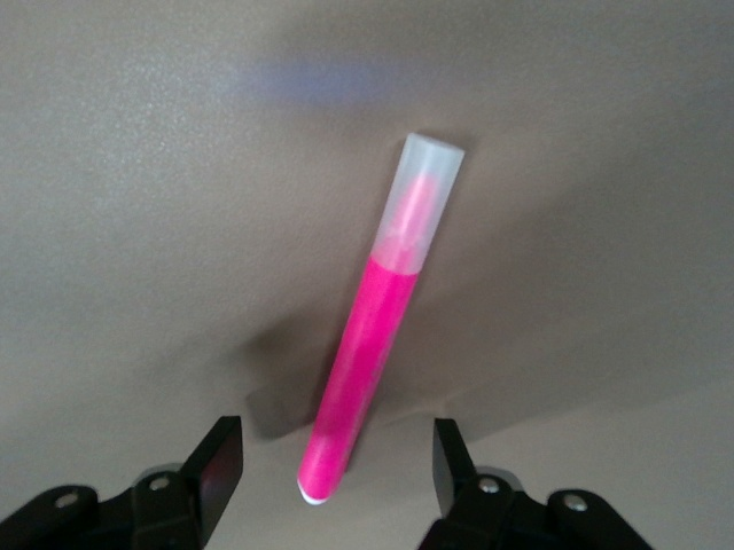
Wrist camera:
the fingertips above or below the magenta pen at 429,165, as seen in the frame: Below.
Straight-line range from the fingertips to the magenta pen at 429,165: 4.1 inches.
